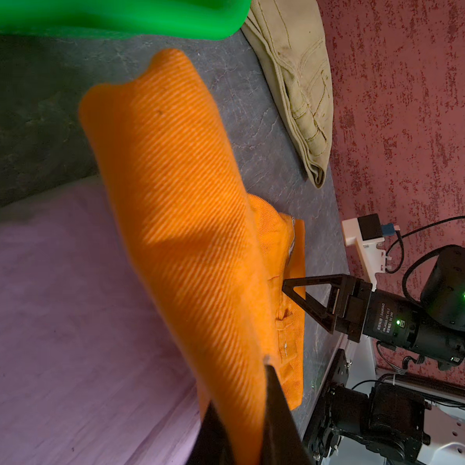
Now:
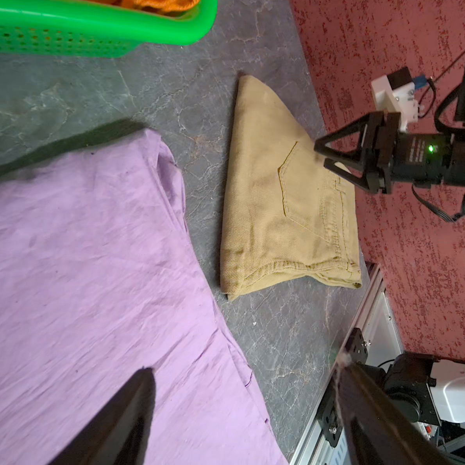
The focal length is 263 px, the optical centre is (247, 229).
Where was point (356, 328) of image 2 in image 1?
[340, 349]
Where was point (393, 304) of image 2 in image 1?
hidden
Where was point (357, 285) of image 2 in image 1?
hidden
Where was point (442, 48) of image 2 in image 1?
[449, 83]
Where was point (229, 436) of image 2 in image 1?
out of view
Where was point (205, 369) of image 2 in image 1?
hidden
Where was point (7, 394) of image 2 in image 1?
out of view
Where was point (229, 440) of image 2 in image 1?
out of view
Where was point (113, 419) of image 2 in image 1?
on the gripper
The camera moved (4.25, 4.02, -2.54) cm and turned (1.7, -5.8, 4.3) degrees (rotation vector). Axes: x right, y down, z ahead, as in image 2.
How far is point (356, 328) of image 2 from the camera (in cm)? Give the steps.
Same point in image 1: (340, 349)
Lens distortion: small, but non-square pixels can throw off triangulation
Depth by eye ≈ 54.5 cm
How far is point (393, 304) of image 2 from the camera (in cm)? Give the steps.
Same point in image 1: hidden, so can't triangulate
Depth by eye ≈ 71.8 cm
